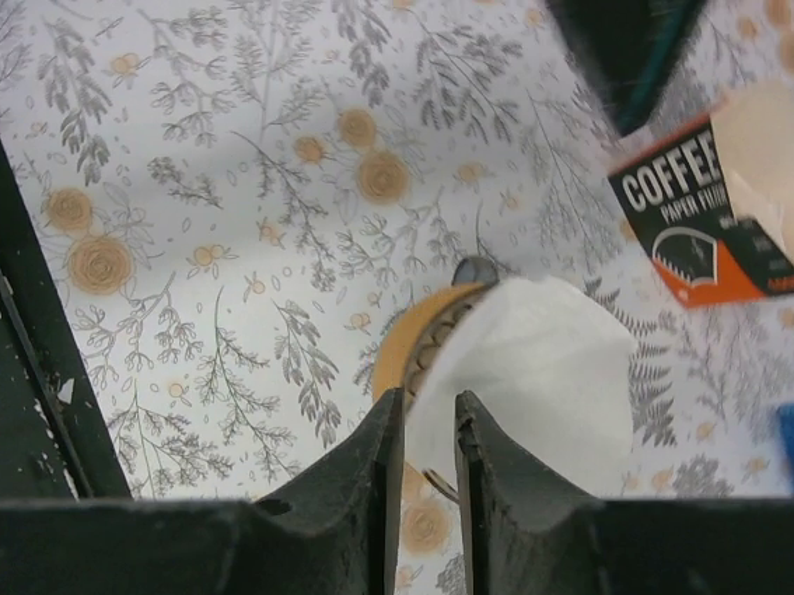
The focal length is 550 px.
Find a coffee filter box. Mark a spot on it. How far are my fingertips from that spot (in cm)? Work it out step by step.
Where the fingertips would meet: at (428, 402), depth ~ 14.9 cm
Coffee filter box: at (741, 210), depth ~ 33.3 cm
Forward = object depth - fingertip depth = 33.3 - 14.9 = 18.4 cm
Right of the fingertips ~ 18.9 cm
Down from the fingertips ~ -9.5 cm
Total distance = sqrt(forward**2 + right**2 + down**2) = sqrt(18.4**2 + 18.9**2 + (-9.5)**2) = 28.0 cm
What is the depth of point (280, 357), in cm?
39.0
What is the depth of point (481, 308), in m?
0.24
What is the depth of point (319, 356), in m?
0.40
